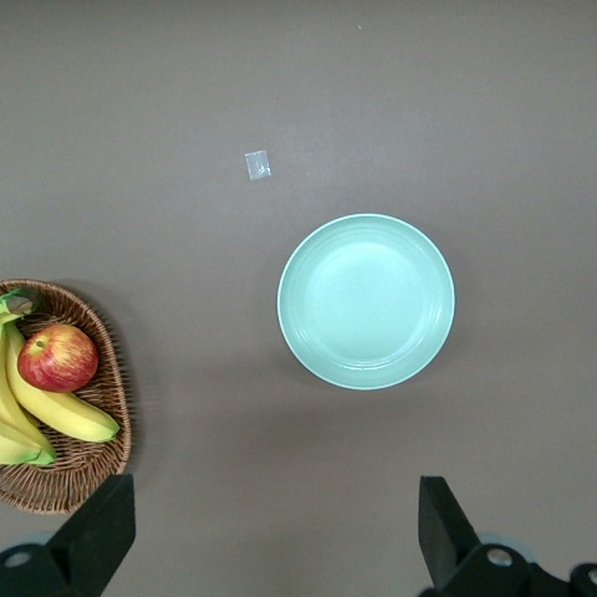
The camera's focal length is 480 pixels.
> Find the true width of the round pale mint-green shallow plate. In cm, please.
19.7
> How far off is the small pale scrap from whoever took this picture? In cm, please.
54.7
